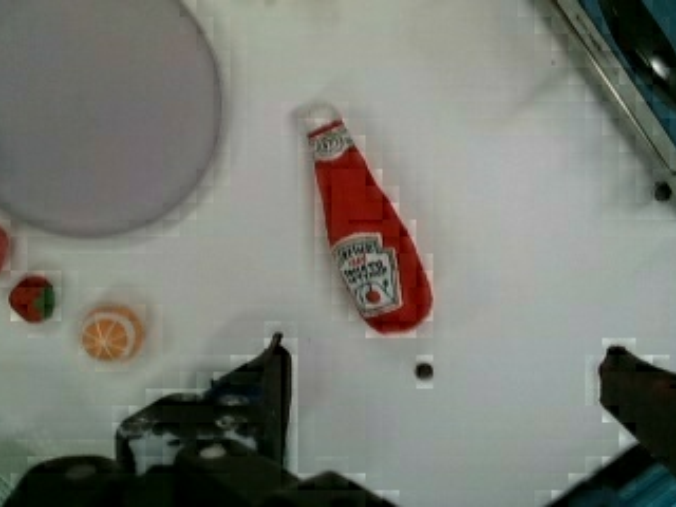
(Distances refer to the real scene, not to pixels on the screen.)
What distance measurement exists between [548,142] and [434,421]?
272 mm

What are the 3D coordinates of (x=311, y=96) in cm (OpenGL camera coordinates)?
(-2.4, 14.2, -58.7)

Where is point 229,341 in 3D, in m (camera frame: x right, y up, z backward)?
(-0.100, -0.080, -0.594)

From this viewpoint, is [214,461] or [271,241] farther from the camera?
[271,241]

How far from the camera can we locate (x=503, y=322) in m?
0.594

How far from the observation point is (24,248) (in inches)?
22.93

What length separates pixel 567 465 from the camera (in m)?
0.589

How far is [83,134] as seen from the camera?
54.5cm

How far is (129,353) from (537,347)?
0.366 metres

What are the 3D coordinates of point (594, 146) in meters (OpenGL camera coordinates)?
(0.231, 0.096, -0.600)

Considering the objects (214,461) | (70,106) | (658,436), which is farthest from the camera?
(70,106)

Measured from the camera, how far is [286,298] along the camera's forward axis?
1.949 feet

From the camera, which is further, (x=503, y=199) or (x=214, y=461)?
(x=503, y=199)

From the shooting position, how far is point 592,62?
1.861 feet

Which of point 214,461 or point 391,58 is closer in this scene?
point 214,461

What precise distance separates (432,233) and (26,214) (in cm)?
36.0

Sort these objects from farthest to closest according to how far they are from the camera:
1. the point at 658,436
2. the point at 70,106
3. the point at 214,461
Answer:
the point at 70,106 → the point at 658,436 → the point at 214,461

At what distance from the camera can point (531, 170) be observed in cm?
59.9

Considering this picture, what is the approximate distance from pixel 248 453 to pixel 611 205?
565 millimetres

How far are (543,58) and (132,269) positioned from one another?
1.373ft

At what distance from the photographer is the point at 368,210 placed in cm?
54.7

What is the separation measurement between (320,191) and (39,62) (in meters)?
0.253

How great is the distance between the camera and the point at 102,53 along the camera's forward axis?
0.530 meters
